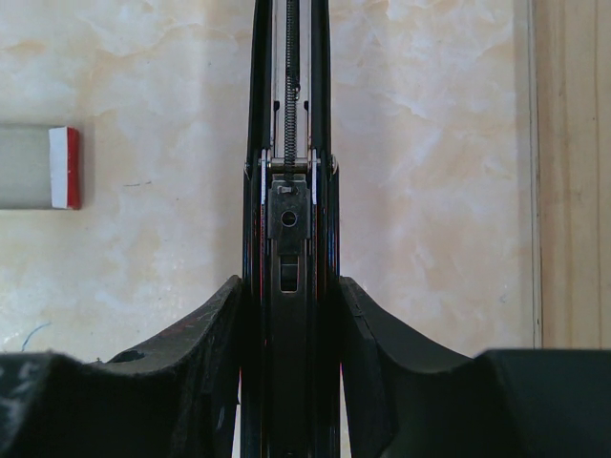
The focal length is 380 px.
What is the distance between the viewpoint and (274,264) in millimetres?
125

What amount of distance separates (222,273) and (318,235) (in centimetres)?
7.6

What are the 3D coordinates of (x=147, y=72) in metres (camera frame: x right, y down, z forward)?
(-0.076, -0.077, 0.179)

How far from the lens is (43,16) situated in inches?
6.70

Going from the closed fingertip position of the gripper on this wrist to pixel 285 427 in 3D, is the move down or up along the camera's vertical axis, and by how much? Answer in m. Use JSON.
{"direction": "down", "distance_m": 0.041}

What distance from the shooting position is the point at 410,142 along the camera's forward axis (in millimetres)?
203

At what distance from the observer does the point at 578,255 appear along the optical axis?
19.2 cm

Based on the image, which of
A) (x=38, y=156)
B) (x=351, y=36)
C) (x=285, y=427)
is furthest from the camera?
(x=351, y=36)

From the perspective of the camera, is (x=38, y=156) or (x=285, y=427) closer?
(x=285, y=427)

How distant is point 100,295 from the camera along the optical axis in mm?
179

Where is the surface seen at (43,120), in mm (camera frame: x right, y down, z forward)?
(-121, -52, 171)

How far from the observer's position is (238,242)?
189 mm

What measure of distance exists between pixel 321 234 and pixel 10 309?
153mm

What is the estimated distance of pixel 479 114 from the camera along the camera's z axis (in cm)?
21.0

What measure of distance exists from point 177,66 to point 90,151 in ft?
0.191

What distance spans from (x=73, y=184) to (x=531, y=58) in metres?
0.252

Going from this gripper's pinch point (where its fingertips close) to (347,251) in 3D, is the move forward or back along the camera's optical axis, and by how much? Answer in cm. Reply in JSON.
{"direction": "forward", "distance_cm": 5.0}

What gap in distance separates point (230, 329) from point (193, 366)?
0.106ft

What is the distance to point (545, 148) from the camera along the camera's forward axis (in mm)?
207

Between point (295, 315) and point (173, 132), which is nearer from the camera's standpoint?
point (295, 315)

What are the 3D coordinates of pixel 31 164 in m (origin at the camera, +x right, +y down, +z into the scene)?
(-0.126, -0.031, 0.170)

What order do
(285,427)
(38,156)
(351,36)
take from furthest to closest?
(351,36) → (38,156) → (285,427)

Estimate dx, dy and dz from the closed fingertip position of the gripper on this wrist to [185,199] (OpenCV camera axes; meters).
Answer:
(-0.055, -0.036, 0.035)

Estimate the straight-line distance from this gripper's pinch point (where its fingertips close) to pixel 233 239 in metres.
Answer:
0.054

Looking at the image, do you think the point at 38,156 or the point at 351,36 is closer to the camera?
the point at 38,156

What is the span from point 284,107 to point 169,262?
97mm

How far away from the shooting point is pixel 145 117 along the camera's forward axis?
179 mm
